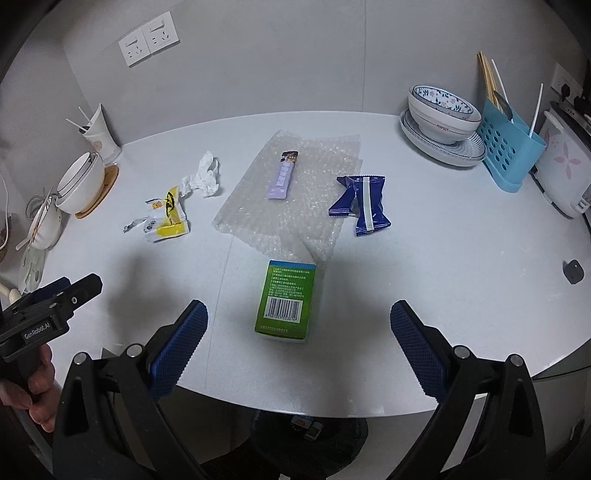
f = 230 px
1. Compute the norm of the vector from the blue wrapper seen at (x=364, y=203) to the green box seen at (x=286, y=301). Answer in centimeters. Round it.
About 15 cm.
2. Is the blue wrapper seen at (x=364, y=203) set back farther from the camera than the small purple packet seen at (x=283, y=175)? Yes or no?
No.
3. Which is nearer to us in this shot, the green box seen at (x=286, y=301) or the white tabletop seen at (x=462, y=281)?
The green box.
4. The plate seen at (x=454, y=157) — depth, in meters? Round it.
About 0.31 m.
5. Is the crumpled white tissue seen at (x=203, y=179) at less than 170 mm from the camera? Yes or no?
No.
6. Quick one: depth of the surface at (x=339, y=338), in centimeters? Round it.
About 23 cm.
